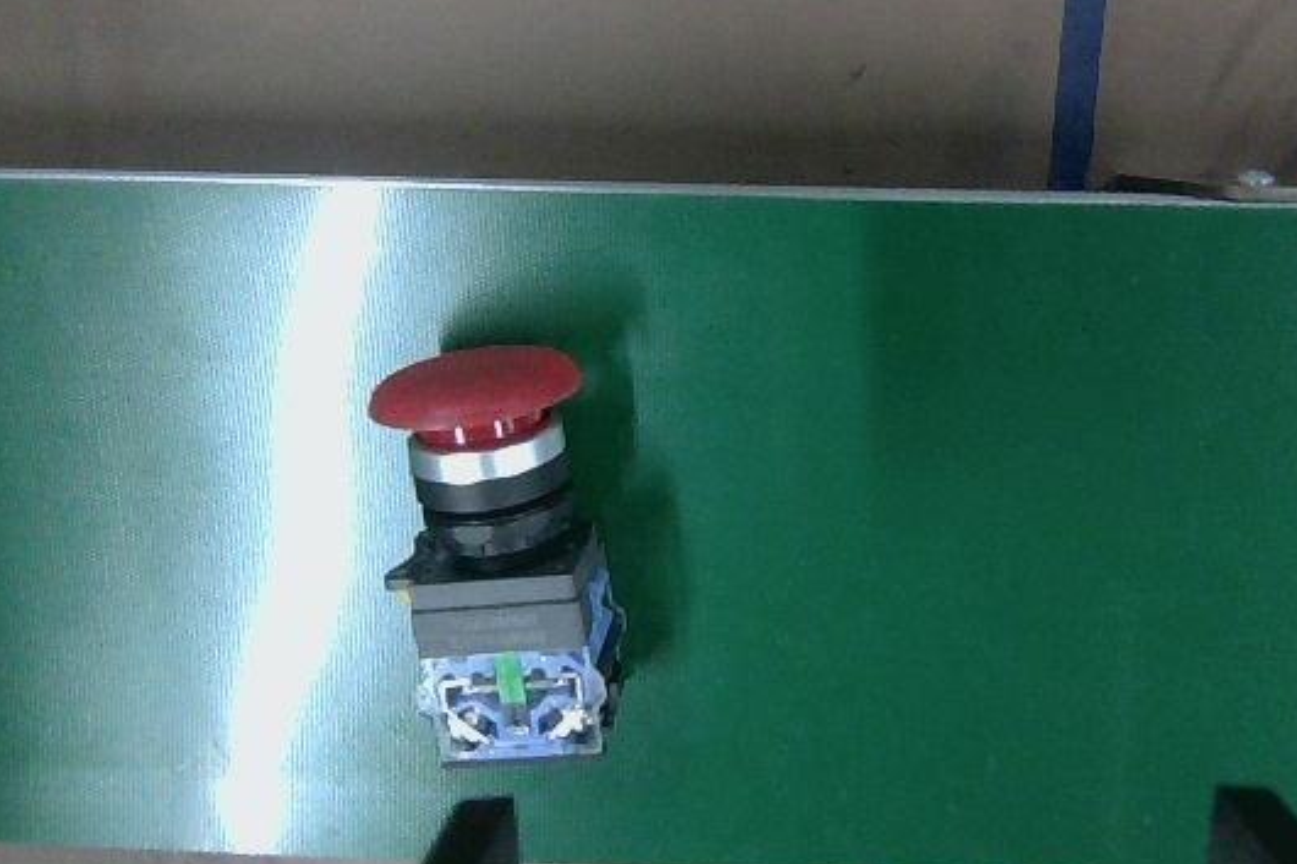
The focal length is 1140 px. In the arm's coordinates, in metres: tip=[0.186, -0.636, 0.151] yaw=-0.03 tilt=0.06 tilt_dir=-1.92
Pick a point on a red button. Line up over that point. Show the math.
Red button: at (483, 397)
Where the gripper would land: (836, 613)
Offset right in the picture ≈ -0.065 m
Offset up in the picture ≈ 0.053 m
Picture right, in the arm's axes = (cos(yaw), sin(yaw)) = (cos(-0.03), sin(-0.03)) = (1.000, -0.030)
Picture up, in the arm's axes = (-sin(yaw), cos(yaw)) = (0.030, 1.000)
Move = offset right × picture right + offset up × picture up = -0.065 × (1.000, -0.030) + 0.053 × (0.030, 1.000) = (-0.063, 0.055) m
Target = tip + move = (0.186, -0.636) + (-0.063, 0.055) = (0.123, -0.581) m
Length of the move = √((-0.063)² + 0.055²) = 0.084 m
Already lined up (within 0.02 m)? 0.084 ≥ 0.02, so no
